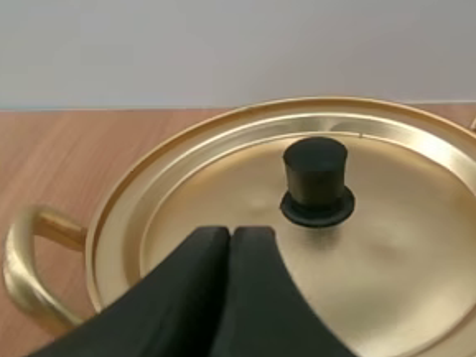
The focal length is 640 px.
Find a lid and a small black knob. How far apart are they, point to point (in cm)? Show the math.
Lid: at (410, 231), depth ≈ 22.1 cm
Small black knob: at (318, 199), depth ≈ 22.3 cm
Difference in the image plane ≈ 3.3 cm
Depth difference = 22.3 - 22.1 = 0.2 cm
Distance = √(difference in the image plane² + depth difference²) = √(3.3² + 0.2²) = 3.3 cm
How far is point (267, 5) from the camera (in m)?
0.417
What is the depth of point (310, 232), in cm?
22.0
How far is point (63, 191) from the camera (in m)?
0.379
